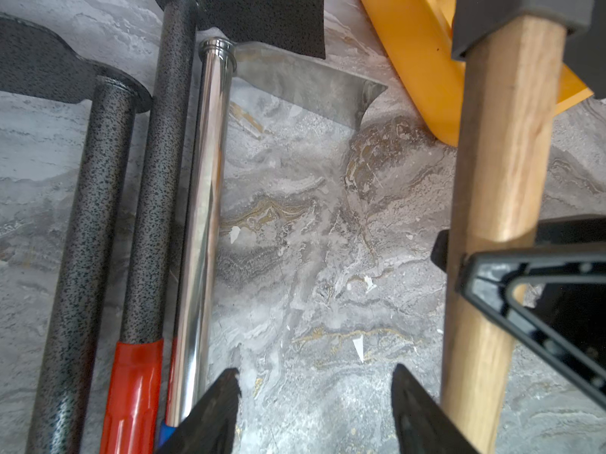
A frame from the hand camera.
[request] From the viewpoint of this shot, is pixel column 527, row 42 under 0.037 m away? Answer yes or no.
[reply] No
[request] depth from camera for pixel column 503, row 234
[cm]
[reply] Approximately 8.0 cm.
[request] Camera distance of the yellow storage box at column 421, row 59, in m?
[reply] I'd say 0.216 m.
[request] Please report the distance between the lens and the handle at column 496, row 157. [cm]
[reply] Estimated at 8.0 cm.
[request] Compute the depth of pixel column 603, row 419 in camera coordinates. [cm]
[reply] About 24.5 cm.
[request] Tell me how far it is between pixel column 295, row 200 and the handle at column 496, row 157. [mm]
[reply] My estimate is 147 mm.
